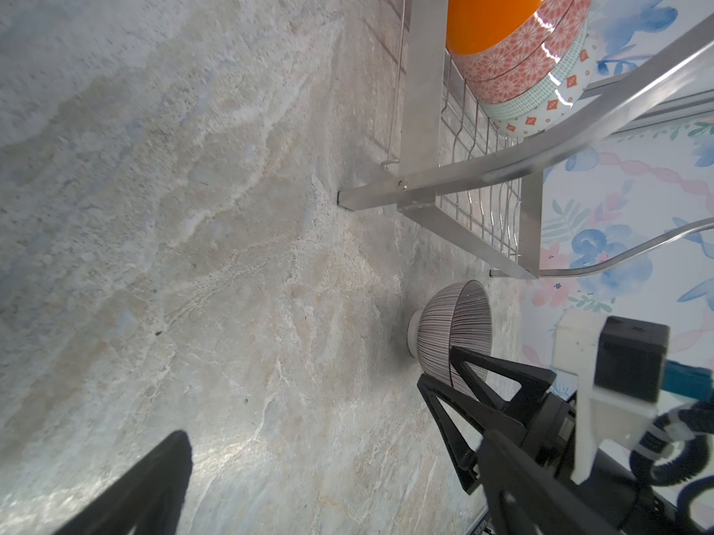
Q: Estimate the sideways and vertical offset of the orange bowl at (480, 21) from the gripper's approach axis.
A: Right 114 millimeters / up 148 millimeters
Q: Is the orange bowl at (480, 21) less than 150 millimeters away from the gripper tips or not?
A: No
